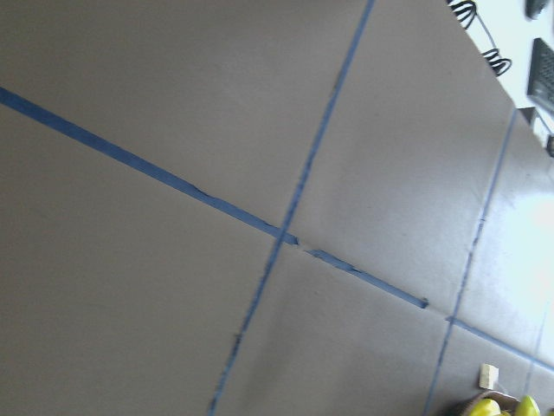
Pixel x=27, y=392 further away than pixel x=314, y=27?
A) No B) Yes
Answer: A)
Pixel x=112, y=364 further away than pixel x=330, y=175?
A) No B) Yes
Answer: A)
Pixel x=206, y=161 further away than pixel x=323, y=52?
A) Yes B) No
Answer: B)
